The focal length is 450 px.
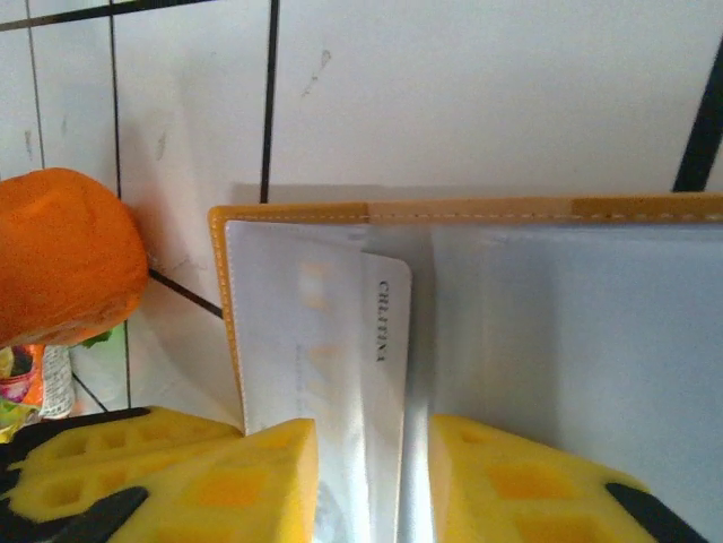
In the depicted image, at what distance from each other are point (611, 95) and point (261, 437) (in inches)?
3.27

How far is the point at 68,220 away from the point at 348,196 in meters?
0.10

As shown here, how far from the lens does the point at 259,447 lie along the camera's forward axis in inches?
3.04

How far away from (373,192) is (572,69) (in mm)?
47

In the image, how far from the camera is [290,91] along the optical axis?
11.7 cm

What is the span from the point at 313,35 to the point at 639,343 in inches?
3.84

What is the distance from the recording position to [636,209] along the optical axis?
0.231 feet

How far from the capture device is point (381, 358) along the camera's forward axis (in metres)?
0.10

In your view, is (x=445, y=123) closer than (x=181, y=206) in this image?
Yes

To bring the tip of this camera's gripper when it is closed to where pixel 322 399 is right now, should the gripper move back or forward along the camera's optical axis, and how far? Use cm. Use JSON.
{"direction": "forward", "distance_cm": 2.0}

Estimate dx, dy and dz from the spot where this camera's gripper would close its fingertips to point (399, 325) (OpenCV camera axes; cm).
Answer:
(0.6, -2.4, 0.2)

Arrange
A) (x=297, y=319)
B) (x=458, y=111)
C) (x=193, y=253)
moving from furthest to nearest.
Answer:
(x=193, y=253) → (x=297, y=319) → (x=458, y=111)

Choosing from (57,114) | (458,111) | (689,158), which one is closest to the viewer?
(689,158)

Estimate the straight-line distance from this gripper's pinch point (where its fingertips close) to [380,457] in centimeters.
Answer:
1.5

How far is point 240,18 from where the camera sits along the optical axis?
0.12 meters

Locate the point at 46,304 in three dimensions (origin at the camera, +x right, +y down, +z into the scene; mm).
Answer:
(-101, 9, 142)

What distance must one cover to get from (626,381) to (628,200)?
2.9 centimetres

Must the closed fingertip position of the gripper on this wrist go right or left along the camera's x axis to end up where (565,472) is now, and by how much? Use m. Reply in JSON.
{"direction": "right", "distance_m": 0.029}

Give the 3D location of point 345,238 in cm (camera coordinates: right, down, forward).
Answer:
(-0.4, -0.9, 10.1)

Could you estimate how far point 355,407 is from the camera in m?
0.11

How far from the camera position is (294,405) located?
0.12 metres

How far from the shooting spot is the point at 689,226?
2.61 inches

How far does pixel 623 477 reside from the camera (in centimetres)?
6.5

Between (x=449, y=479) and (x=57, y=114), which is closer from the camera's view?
(x=449, y=479)

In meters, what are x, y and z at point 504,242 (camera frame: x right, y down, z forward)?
(0.027, -0.006, 0.083)

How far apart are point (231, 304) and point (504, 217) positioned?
0.286ft

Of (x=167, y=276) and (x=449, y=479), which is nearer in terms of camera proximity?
(x=449, y=479)
